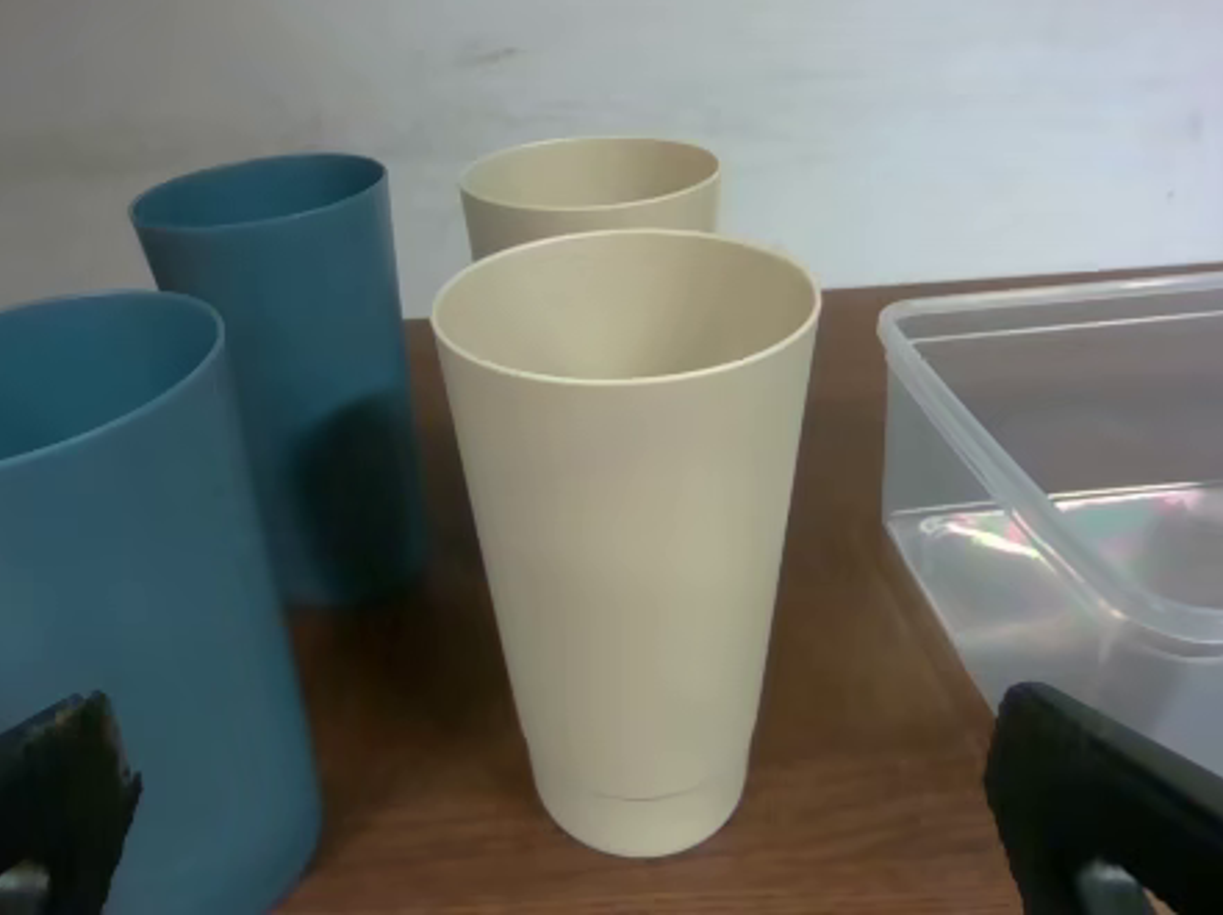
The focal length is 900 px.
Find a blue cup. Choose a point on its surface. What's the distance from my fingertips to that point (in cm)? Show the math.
Where the fingertips would meet: at (559, 736), depth ~ 9.5 cm
Blue cup: at (267, 231), depth ~ 28.2 cm
Forward = object depth - fingertip depth = 28.2 - 9.5 = 18.7 cm
Right of the fingertips ~ -9.3 cm
Down from the fingertips ~ -9.2 cm
Straight-line distance = sqrt(forward**2 + right**2 + down**2) = sqrt(18.7**2 + (-9.3)**2 + (-9.2)**2) = 22.8 cm
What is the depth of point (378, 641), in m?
0.36
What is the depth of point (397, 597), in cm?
37.9
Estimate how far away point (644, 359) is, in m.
0.26
